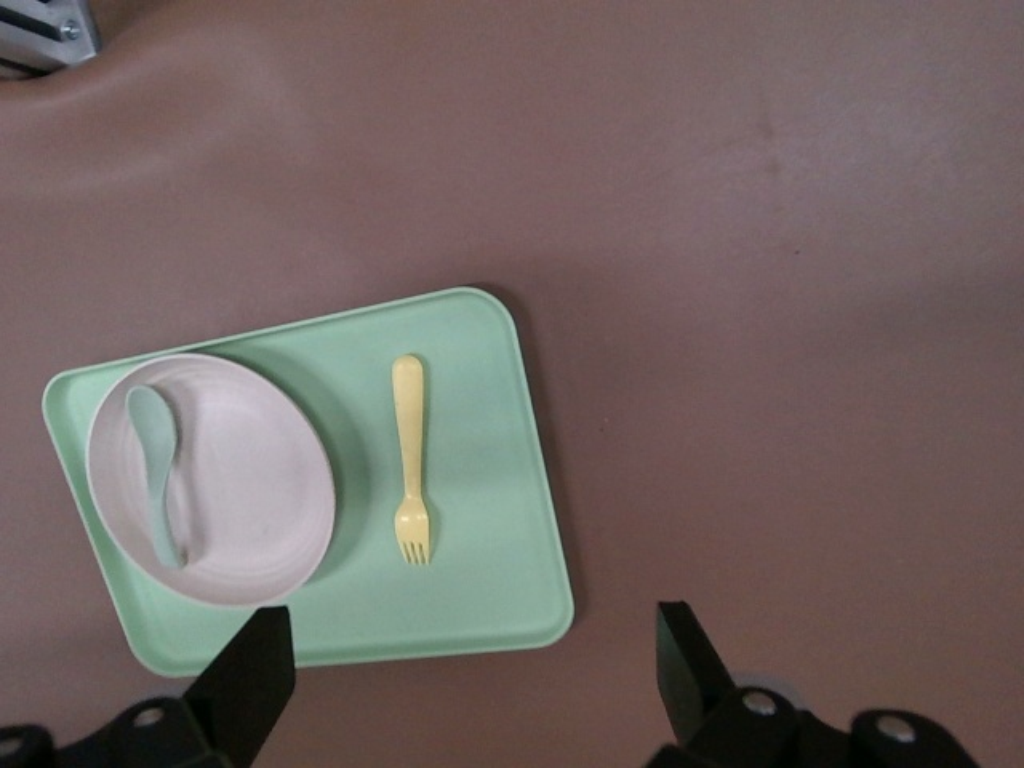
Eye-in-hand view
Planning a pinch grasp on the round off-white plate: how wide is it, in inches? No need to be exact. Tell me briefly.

The round off-white plate: about 8 inches.

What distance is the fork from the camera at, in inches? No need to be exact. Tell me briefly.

Estimated at 17 inches.

